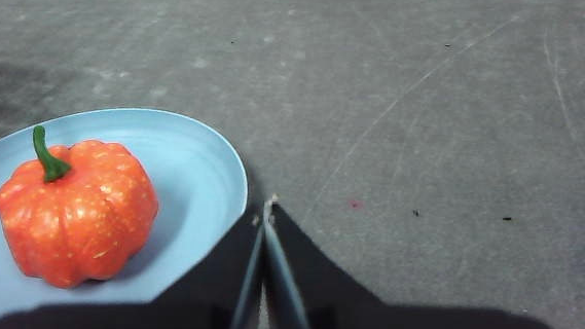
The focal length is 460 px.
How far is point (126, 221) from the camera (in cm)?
23.9
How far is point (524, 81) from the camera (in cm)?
40.9
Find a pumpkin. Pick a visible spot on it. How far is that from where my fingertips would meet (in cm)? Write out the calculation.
Where the fingertips would meet: pixel (263, 214), depth ≈ 13.4 cm
Pumpkin: pixel (77, 211), depth ≈ 22.7 cm
Forward = object depth - fingertip depth = 22.7 - 13.4 = 9.3 cm
Right of the fingertips ≈ -9.1 cm
Down from the fingertips ≈ 1.6 cm
Straight-line distance = √(forward² + right² + down²) = √(9.3² + (-9.1)² + 1.6²) = 13.1 cm
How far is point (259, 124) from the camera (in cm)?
37.6
